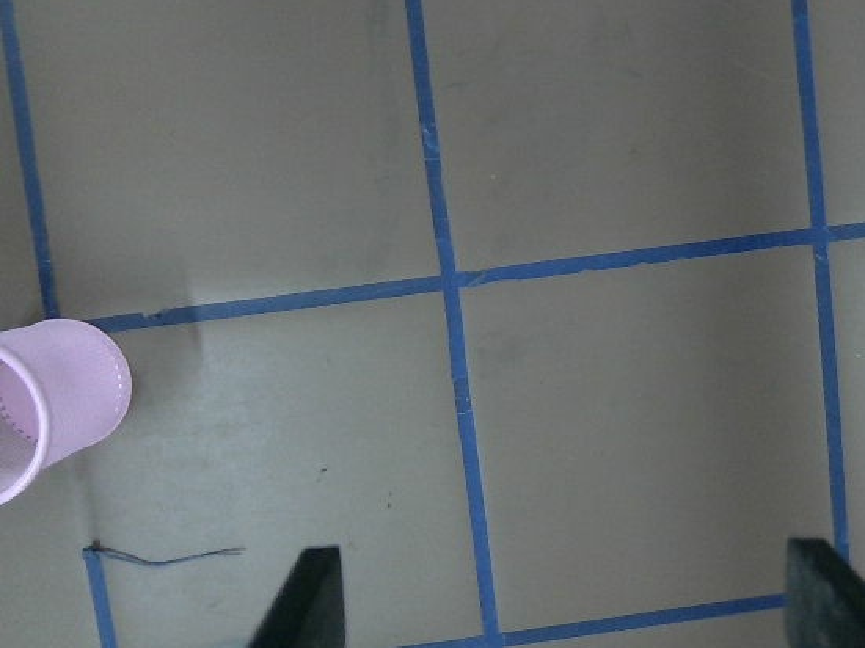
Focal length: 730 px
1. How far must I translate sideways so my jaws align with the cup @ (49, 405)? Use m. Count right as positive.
-0.241
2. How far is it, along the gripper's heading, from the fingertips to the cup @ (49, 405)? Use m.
0.203
